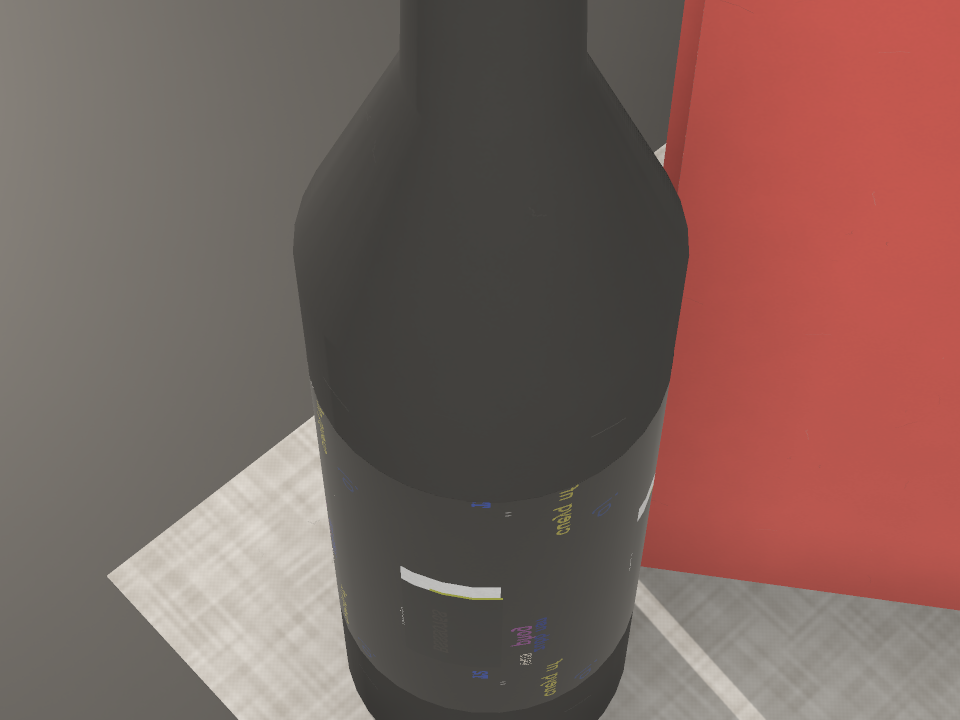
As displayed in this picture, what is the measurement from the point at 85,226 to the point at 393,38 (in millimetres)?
119

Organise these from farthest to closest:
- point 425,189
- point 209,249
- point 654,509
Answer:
point 209,249 → point 654,509 → point 425,189

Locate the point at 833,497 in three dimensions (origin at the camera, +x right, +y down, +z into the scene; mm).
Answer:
(89, 35, 508)

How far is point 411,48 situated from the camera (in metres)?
0.329

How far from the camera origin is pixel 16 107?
0.642m

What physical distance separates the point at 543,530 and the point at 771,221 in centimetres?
7.9

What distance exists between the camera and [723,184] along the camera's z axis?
0.407m

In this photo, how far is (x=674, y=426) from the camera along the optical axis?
0.491m

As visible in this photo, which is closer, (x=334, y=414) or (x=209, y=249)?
(x=334, y=414)

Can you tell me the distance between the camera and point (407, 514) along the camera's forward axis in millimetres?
412

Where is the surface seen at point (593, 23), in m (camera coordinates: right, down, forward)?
(0.037, -0.110, 0.661)

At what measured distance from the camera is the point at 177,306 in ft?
1.976

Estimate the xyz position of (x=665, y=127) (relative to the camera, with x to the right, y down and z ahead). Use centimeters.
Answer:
(5.8, -7.3, 63.8)

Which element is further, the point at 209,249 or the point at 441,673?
the point at 209,249

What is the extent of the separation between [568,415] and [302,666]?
19.2 centimetres

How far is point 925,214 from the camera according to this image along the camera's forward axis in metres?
0.405

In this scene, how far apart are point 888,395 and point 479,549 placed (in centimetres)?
11.0

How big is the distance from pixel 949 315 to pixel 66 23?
342 millimetres

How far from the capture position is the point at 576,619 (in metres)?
0.460

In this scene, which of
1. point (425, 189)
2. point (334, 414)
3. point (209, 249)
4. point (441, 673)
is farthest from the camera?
point (209, 249)

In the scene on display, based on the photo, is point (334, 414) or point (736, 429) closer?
point (334, 414)

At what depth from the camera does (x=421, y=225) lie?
349 millimetres

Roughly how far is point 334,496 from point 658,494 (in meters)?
0.112
